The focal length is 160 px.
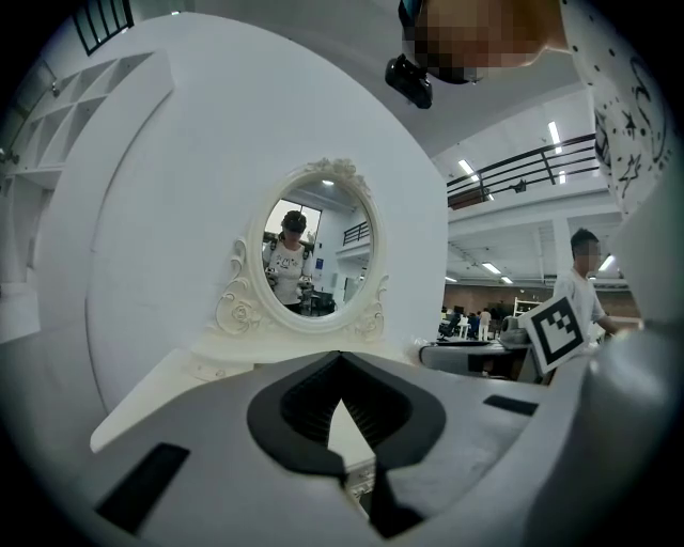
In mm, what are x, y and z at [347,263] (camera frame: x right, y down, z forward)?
(25, -43, 687)

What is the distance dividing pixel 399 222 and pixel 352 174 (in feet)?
1.098

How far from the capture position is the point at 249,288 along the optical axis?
18.82 inches

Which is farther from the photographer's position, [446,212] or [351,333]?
[446,212]

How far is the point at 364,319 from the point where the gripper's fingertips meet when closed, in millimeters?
583

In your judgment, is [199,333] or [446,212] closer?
[199,333]

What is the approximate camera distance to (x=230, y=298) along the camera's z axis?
45.2cm

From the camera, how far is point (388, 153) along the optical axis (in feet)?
2.513

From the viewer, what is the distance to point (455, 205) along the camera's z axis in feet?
10.374

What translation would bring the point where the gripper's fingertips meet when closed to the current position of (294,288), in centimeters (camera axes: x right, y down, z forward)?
(-18.4, 0.4, 47.2)

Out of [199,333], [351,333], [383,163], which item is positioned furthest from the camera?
[383,163]

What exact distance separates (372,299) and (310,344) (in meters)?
0.314

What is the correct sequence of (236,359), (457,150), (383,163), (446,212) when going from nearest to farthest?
1. (236,359)
2. (383,163)
3. (446,212)
4. (457,150)

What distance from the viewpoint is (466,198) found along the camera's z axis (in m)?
2.895

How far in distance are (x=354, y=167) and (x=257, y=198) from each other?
16.31 inches

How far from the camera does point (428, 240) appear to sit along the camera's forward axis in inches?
35.82

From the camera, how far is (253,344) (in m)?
0.468

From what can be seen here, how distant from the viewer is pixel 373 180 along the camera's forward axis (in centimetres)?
70.2

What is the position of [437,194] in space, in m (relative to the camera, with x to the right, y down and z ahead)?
(0.697, -0.574, 1.011)

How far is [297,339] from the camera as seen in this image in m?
0.545

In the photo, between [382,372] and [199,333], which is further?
[199,333]

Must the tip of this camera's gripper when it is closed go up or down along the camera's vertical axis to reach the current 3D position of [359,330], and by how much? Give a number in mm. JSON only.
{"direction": "down", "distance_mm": 188}

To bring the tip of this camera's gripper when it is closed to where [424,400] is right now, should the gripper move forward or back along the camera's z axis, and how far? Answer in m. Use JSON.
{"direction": "back", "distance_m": 0.062}

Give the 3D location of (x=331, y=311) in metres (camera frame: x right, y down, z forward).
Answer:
(-0.041, 0.154, 0.642)

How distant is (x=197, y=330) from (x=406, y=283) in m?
0.911

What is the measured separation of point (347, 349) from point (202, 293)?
579 millimetres

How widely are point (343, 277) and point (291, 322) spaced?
10.95 inches
